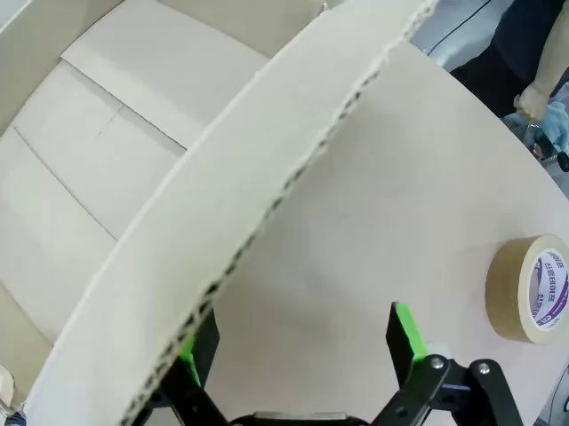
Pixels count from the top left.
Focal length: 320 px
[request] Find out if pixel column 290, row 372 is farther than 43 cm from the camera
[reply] No
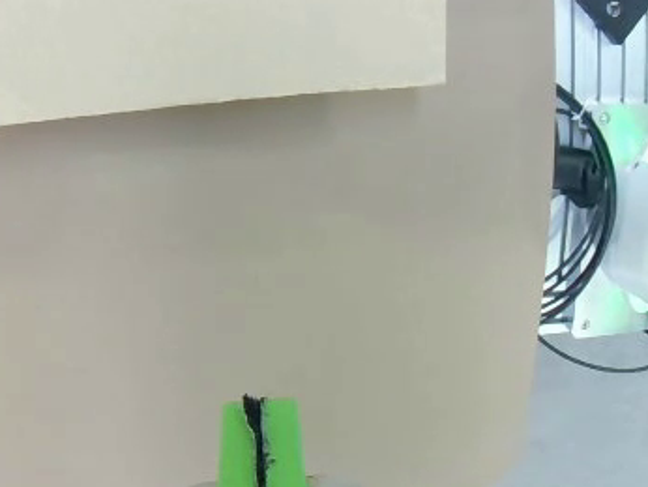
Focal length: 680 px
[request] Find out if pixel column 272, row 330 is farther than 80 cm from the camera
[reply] No
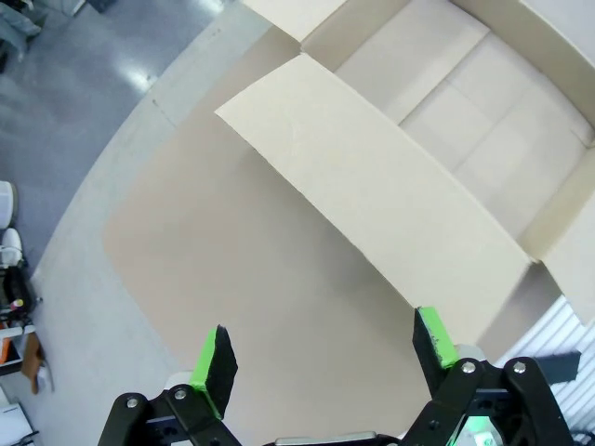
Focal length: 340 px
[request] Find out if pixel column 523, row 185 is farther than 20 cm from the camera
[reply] Yes
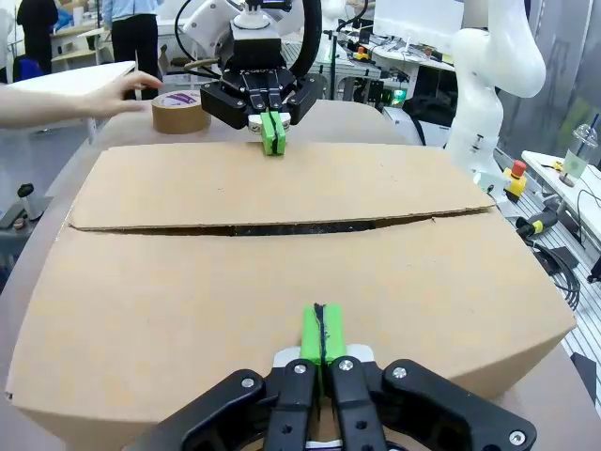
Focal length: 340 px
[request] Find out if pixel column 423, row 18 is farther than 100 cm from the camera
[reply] Yes
